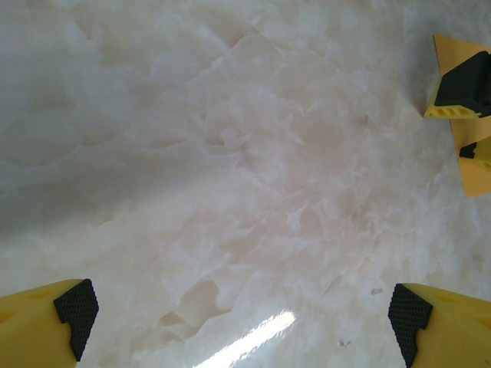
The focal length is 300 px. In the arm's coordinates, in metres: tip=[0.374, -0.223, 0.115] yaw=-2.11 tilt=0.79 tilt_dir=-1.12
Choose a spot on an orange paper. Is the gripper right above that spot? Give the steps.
Orange paper: pixel (453, 51)
Spot straight below the gripper: (161, 270)
Gap right in the picture ≈ 0.342 m
Gap up in the picture ≈ 0.252 m
Picture right, in the arm's axes = (cos(yaw), sin(yaw)) = (cos(-2.11), sin(-2.11)) = (-0.513, -0.858)
Picture up, in the arm's axes = (-sin(yaw), cos(yaw)) = (0.858, -0.513)
Move = gap right × picture right + gap up × picture up = 0.342 × (-0.513, -0.858) + 0.252 × (0.858, -0.513) = (0.041, -0.423) m
Target = tip + move = (0.374, -0.223) + (0.041, -0.423) = (0.415, -0.646) m
Distance to move = √(0.041² + (-0.423)²) = 0.425 m
Lined up (within 0.02 m)? 0.425 ≥ 0.02, so no
